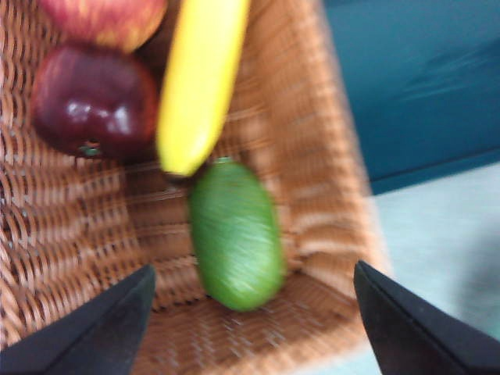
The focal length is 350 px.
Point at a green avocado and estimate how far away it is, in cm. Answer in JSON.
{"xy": [235, 230], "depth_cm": 17.8}
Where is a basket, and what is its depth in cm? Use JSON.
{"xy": [83, 222], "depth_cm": 21.7}
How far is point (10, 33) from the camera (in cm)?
19.7
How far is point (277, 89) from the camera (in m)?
0.23
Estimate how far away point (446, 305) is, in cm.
25.8
